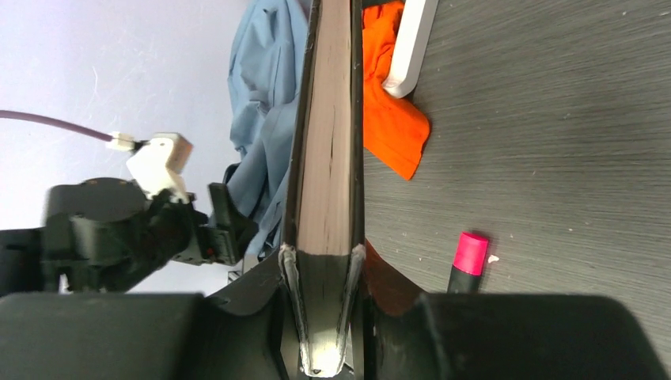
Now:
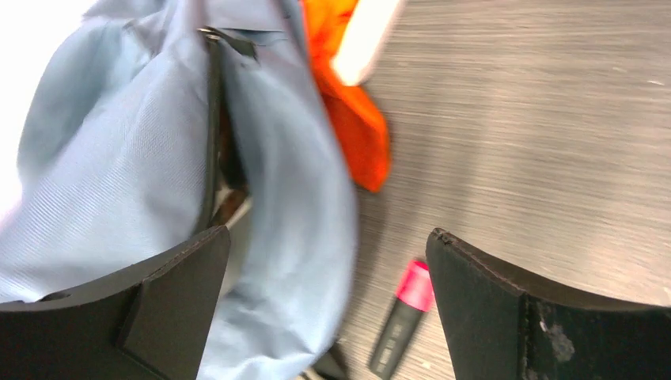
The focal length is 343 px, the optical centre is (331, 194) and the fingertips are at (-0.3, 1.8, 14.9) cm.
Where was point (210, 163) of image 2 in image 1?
[294, 160]
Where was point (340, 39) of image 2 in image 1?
[387, 65]
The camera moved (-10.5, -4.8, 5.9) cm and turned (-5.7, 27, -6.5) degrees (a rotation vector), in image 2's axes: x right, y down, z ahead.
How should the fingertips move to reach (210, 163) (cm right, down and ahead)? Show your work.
In image 1: (294, 160)
Lens distortion: small
With the camera's turn undone = (294, 160) rotated by (5.7, -27, 6.5) degrees = (112, 99)
Parallax in x = 112 - 210 = -98 px
Pixels from centre = 112 - 331 = -219 px
Depth = (focal length * move right - pixels from centre * move ahead) / parallax = (343 * (-10.5) - (-219) * 5.9) / (-98) = (-3601.5 - (-1292.1)) / (-98) = -2309.4 / (-98) = 23.6 cm
Right of the camera = (x - centre x) * depth / focal length = (210 - 331) * 23.6 / 343 = -8.3 cm
Down from the camera = (y - centre y) * depth / focal length = (163 - 194) * 23.6 / 343 = -2.1 cm
Offset = (right, down, depth) - fingertips = (-8.3, -2.1, 23.6) - (-0.3, 1.8, 14.9) = (-8.0, -3.9, 8.7) cm
Between the fingers? no
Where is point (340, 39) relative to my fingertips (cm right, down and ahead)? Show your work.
In image 1: (387, 65)
Lens distortion: small
With the camera's turn undone = (387, 65) rotated by (5.7, -27, 6.5) degrees = (238, 18)
Parallax in x = 238 - 340 = -102 px
Pixels from centre = 238 - 331 = -93 px
Depth = (focal length * move right - pixels from centre * move ahead) / parallax = (343 * (-10.5) - (-93) * 5.9) / (-102) = (-3601.5 - (-548.7)) / (-102) = -3052.8 / (-102) = 29.9 cm
Right of the camera = (x - centre x) * depth / focal length = (340 - 331) * 29.9 / 343 = 0.8 cm
Down from the camera = (y - centre y) * depth / focal length = (39 - 194) * 29.9 / 343 = -13.5 cm
Offset = (right, down, depth) - fingertips = (0.8, -13.5, 29.9) - (-0.3, 1.8, 14.9) = (1.1, -15.3, 15.0) cm
Between the fingers? no
